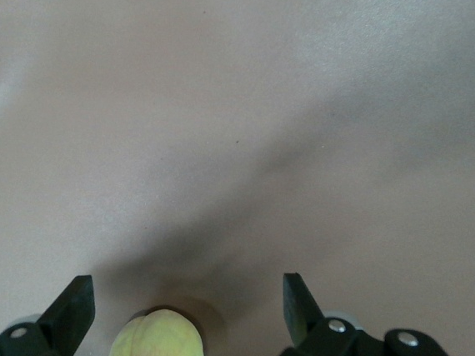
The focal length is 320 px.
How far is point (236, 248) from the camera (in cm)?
27.1
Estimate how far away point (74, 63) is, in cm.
27.6
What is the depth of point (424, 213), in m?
0.232
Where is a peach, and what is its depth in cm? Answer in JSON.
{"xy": [160, 338], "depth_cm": 26.1}
